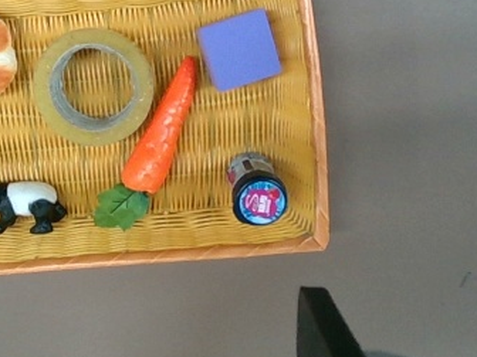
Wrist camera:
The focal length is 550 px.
I need to move sideways to line up with the purple block, and the move is 69 millimeters right.
Depth aside, aligning with the tape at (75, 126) needs a move of 79 millimeters left and 18 millimeters up.
To center on the toy carrot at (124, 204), the arm must translate left.
